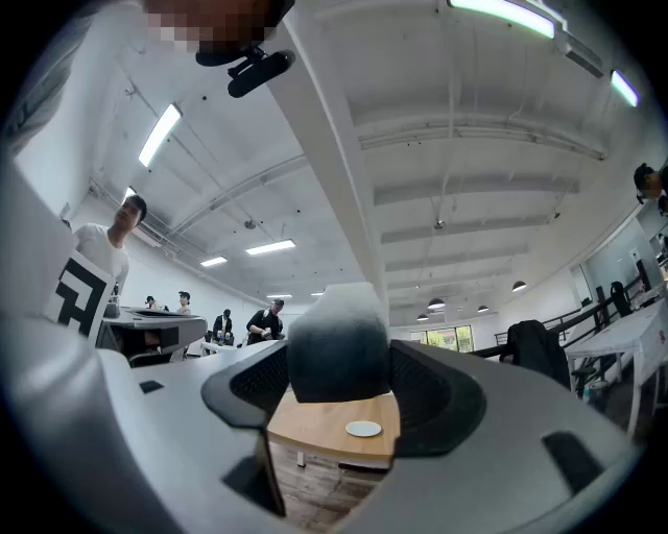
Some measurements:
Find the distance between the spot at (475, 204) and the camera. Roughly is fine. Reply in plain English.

Looks like 2.8 metres.

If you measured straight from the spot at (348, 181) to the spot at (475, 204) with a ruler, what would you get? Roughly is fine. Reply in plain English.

It comes to 3.7 metres.

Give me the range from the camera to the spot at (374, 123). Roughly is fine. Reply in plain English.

1.6 metres, roughly.

